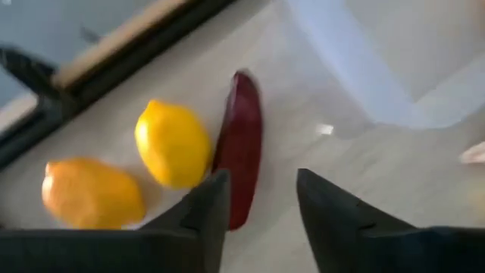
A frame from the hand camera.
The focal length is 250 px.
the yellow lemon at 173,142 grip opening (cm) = 5.9
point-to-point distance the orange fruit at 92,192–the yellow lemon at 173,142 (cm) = 6.5
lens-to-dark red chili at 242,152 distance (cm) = 18.6
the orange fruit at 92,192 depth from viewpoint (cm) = 16.7
